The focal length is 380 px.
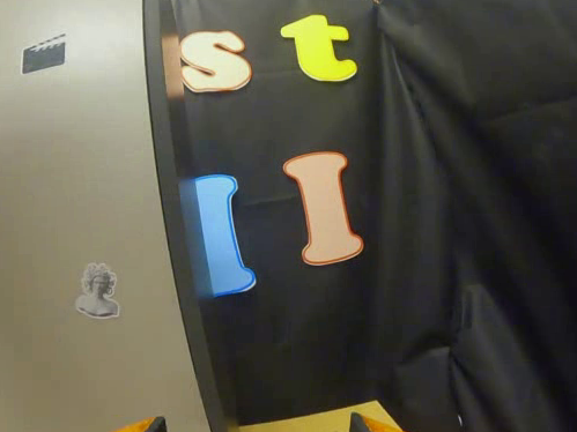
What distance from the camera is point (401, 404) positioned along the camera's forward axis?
2.791ft

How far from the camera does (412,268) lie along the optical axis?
902mm

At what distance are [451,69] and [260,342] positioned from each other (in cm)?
86.0

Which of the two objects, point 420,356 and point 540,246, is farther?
point 420,356

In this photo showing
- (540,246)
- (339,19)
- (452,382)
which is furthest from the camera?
(339,19)

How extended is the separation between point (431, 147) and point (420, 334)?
0.550 meters

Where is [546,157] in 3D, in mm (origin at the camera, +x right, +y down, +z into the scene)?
(468, -140, 549)

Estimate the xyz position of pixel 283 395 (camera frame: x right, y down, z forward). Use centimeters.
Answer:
(-0.4, 49.5, 80.5)

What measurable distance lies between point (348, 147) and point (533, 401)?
0.819 metres

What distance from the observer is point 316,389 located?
32.81 inches

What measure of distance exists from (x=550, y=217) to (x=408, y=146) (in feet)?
1.507

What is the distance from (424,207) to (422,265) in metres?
0.166

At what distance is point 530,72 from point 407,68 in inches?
17.69

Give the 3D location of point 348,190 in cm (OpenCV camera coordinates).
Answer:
(14.9, -7.5, 91.0)

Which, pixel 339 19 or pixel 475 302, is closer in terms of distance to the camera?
pixel 475 302

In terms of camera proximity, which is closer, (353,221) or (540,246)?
(540,246)

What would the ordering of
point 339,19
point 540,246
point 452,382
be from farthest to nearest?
point 339,19
point 452,382
point 540,246

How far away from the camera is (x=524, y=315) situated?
0.659m

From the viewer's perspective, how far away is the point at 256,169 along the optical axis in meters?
0.830

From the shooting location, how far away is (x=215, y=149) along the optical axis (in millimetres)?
797

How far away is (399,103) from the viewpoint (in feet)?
3.170

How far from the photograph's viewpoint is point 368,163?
3.089 ft

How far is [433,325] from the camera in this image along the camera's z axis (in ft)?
2.819
